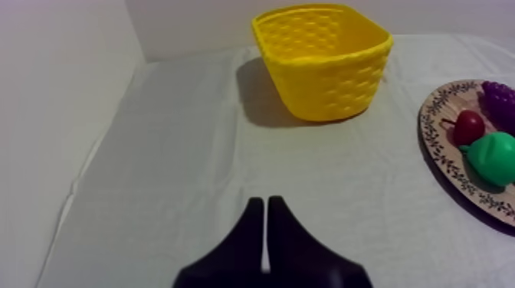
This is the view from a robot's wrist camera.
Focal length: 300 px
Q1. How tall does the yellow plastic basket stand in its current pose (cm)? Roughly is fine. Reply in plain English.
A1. It's 11 cm tall.

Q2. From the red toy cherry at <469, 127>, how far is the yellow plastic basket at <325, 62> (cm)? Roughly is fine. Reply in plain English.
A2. 22 cm

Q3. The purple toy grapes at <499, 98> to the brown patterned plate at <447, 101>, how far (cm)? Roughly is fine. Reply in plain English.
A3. I get 9 cm.

